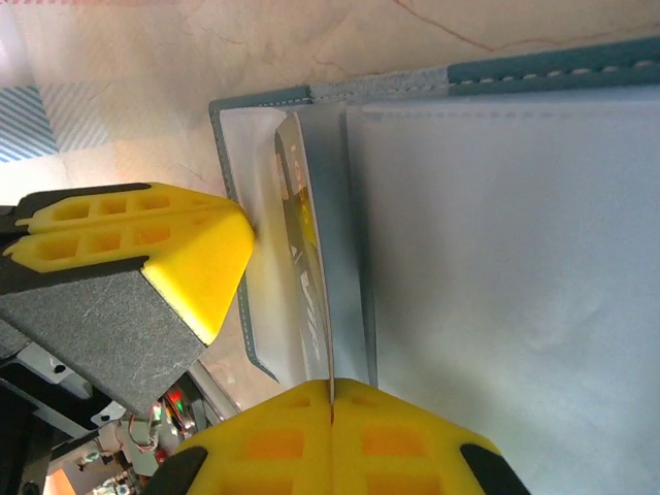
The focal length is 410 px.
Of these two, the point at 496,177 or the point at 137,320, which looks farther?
the point at 137,320

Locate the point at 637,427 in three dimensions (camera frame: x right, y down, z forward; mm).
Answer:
(50, 29, 64)

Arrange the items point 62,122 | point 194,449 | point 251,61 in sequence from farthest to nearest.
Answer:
point 62,122 > point 251,61 > point 194,449

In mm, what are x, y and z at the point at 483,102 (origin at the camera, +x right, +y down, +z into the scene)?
(25, -24, 65)

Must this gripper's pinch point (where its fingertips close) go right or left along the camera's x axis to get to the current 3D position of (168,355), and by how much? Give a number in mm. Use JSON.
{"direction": "left", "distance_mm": 47}

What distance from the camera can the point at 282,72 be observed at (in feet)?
0.349

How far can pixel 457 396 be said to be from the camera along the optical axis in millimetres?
89

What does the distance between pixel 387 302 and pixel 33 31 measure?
0.430 meters

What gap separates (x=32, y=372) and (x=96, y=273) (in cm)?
4.5

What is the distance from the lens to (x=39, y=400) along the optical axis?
11.7cm

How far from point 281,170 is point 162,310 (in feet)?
0.164

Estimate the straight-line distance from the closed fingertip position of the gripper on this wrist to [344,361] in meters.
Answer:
0.019

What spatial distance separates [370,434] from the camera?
0.227 feet

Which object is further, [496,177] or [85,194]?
[85,194]

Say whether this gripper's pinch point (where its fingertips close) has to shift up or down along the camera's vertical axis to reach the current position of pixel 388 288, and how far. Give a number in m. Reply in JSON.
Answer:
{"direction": "up", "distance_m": 0.026}

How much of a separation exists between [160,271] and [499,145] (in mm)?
83

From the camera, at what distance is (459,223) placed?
0.242 feet

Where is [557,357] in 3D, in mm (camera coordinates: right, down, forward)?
(40, 19, 70)

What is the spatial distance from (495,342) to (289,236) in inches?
2.43

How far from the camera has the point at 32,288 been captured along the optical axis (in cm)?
9.4

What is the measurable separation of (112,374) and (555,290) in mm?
113

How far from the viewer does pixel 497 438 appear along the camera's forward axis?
8.5cm

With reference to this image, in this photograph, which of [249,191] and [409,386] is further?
[249,191]

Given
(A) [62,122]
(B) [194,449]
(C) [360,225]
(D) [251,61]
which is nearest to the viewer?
(B) [194,449]

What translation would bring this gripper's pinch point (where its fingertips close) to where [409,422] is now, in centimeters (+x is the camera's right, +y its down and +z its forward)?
(1.3, -0.5, -2.2)

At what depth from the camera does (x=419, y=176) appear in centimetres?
7.8

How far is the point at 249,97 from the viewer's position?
122 mm
